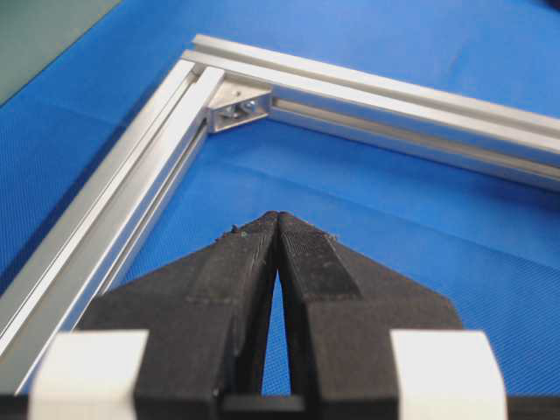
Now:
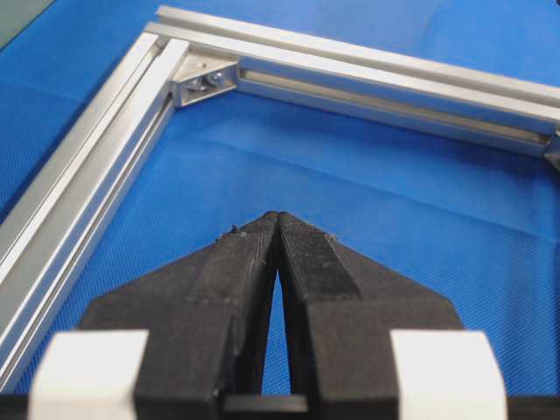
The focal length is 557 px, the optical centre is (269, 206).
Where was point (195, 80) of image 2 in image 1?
[229, 107]
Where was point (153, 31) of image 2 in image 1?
[189, 58]
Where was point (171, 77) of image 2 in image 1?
[207, 104]
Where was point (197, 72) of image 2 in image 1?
[231, 99]
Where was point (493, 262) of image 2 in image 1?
[518, 296]
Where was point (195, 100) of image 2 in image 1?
[228, 126]
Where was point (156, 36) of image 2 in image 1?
[192, 63]
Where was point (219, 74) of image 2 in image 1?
[252, 102]
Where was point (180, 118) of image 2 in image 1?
[213, 144]
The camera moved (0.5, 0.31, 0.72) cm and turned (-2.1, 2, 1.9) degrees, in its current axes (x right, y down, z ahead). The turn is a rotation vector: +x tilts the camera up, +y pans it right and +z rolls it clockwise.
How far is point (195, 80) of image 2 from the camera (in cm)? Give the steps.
In image 1: (229, 107)
Lens distortion: small
Without the rotation = (229, 107) rotated by (2.1, -2, -1.9) degrees = (205, 87)
Shift in x = 205 − 195 = 10 px
Pixels from centre = 205 − 269 = -64 px
Depth = (focal length × move right − pixels from centre × move ahead) ÷ shift = (557 × 0.5 − (-64) × 0.72) ÷ 10 = (278.5 − (-46.08)) ÷ 10 = 324.58 ÷ 10 = 32.5 cm
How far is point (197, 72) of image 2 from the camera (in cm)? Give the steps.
In image 1: (231, 99)
Lens distortion: small
Without the rotation = (231, 99) rotated by (2.1, -2, -1.9) degrees = (207, 79)
Shift in x = 207 − 197 = 10 px
Pixels from centre = 207 − 269 = -62 px
Depth = (focal length × move right − pixels from centre × move ahead) ÷ shift = (557 × 0.5 − (-62) × 0.72) ÷ 10 = (278.5 − (-44.64)) ÷ 10 = 323.14 ÷ 10 = 32.3 cm
